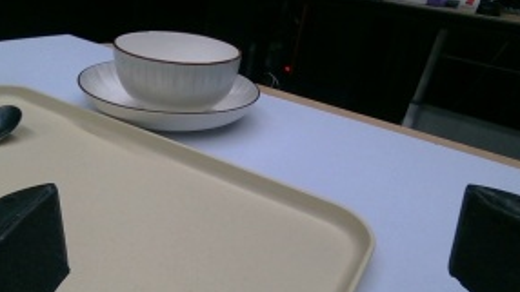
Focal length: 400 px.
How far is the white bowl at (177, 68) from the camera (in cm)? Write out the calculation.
Real size ≈ 10.1 cm
Edges: (115, 62), (234, 79)
Size in pixels = √((234 - 115)² + (79 - 62)²) = 120 px
Distance = focal length × real size / size in pixels = 400 × 10.1 / 120 = 33.7 cm
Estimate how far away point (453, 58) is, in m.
1.592
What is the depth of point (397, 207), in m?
0.288
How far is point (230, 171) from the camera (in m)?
0.285
